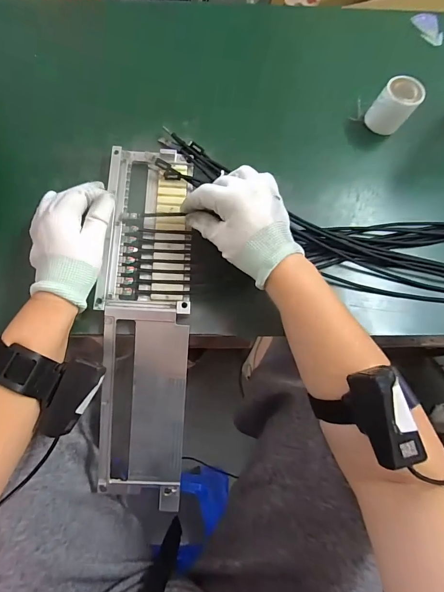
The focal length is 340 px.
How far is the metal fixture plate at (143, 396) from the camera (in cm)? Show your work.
Edge pixels: (170, 308), (160, 510)
Actual size ≈ 21.2 cm
Size in the image = √((170 - 160)² + (510 - 308)²) = 202 px
Distance from the camera = focal length × actual size / size in the image = 340 × 21.2 / 202 = 35.7 cm
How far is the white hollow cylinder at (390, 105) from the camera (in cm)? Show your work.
Edge pixels: (416, 79), (370, 131)
Actual size ≈ 9.0 cm
Size in the image = √((416 - 370)² + (131 - 79)²) = 69 px
Distance from the camera = focal length × actual size / size in the image = 340 × 9.0 / 69 = 44.3 cm
